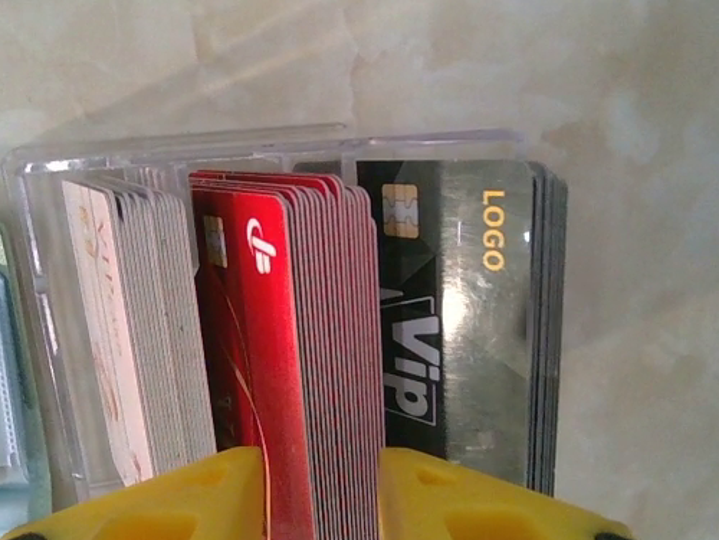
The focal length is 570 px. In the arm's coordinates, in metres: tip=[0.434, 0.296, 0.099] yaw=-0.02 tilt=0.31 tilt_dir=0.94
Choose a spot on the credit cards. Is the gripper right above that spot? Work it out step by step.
Credit cards: at (291, 343)
Where the gripper would land: (304, 422)
Error right in the picture: about -0.002 m
Error up in the picture: about 0.017 m
Picture right, in the arm's axes = (cos(yaw), sin(yaw)) = (cos(-0.02), sin(-0.02)) = (1.000, -0.020)
Picture up, in the arm's axes = (-sin(yaw), cos(yaw)) = (0.020, 1.000)
Move = error right * picture right + error up * picture up = -0.002 * (1.000, -0.020) + 0.017 * (0.020, 1.000) = (-0.002, 0.017) m
New position = tip + move = (0.434, 0.296) + (-0.002, 0.017) = (0.432, 0.313) m
Length of the move = sqrt((-0.002)^2 + 0.017^2) = 0.017 m
Lined up (within 0.02 m)? 0.017 < 0.02, so yes
